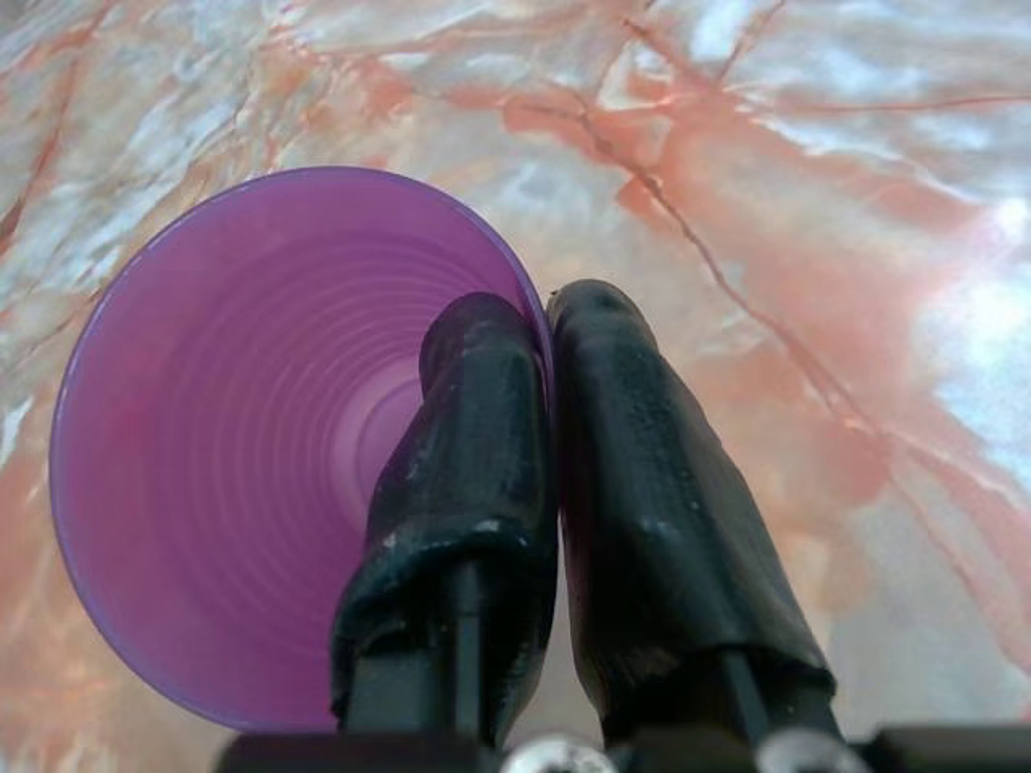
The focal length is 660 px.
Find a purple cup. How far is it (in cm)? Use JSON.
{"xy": [237, 401], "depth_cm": 12.6}
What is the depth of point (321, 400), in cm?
14.3
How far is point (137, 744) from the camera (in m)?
0.161
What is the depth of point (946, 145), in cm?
18.4
